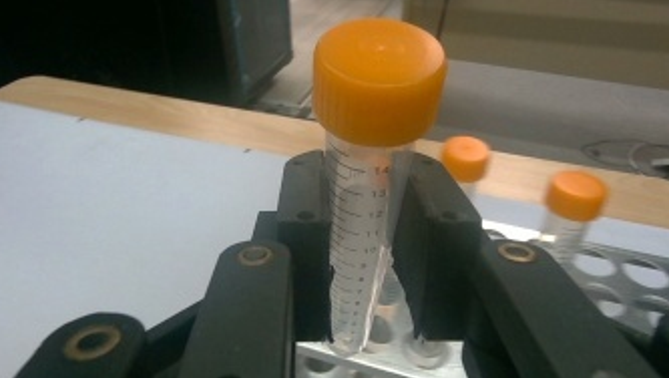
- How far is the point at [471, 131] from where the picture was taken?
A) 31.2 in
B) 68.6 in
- B) 68.6 in
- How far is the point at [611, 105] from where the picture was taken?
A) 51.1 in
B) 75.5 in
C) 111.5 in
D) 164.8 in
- B) 75.5 in
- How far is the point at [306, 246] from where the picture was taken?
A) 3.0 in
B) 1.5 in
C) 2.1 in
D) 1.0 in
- A) 3.0 in
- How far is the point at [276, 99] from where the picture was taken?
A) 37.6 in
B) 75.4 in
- B) 75.4 in
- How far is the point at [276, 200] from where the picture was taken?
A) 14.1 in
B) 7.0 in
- A) 14.1 in
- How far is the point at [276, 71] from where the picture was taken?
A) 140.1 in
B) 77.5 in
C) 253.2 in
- B) 77.5 in
